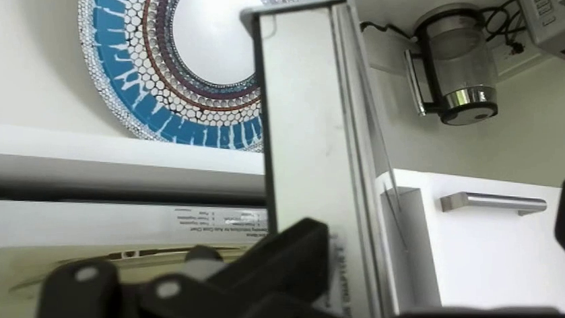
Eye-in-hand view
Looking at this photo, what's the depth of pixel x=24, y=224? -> about 34 cm
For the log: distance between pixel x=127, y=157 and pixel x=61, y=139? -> about 4 cm
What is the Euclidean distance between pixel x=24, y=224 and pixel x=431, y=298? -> about 36 cm
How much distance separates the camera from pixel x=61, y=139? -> about 32 cm
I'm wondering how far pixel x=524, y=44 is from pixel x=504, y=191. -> about 74 cm
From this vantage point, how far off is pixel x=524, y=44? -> about 117 cm
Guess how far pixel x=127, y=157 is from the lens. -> about 35 cm
